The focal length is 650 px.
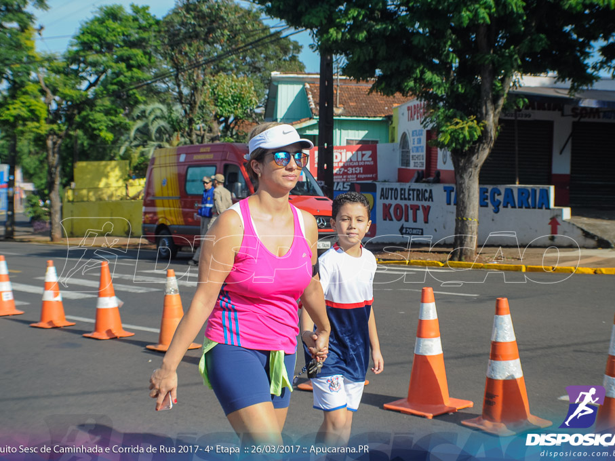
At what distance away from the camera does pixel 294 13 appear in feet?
47.4

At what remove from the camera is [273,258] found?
2.90 metres

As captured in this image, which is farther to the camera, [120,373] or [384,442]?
[120,373]

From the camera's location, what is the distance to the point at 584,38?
46.8ft

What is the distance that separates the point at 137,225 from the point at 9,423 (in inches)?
1064

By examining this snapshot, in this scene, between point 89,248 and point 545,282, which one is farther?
point 89,248

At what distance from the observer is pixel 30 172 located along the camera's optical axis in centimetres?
5850

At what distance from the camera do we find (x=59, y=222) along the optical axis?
2954 centimetres

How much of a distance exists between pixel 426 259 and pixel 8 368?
34.0 ft

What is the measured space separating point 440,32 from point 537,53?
262cm

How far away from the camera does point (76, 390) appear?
5.71 metres

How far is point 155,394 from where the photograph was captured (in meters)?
2.71

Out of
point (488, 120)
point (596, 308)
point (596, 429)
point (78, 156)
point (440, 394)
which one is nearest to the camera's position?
point (596, 429)

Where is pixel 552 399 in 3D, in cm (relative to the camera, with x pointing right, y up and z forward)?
(191, -132, 508)

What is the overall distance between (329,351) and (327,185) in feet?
49.1

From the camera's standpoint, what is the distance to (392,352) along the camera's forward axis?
6.76m

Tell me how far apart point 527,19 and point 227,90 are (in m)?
19.1

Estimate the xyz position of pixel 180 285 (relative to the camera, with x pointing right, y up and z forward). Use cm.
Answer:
(-228, -98, 1177)

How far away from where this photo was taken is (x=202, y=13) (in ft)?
112

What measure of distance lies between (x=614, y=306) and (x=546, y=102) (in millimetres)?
12223

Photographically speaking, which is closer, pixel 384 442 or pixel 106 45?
pixel 384 442

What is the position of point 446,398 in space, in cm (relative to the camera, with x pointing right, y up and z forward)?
(104, -126, 488)

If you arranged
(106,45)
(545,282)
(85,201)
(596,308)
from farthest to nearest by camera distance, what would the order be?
1. (85,201)
2. (106,45)
3. (545,282)
4. (596,308)
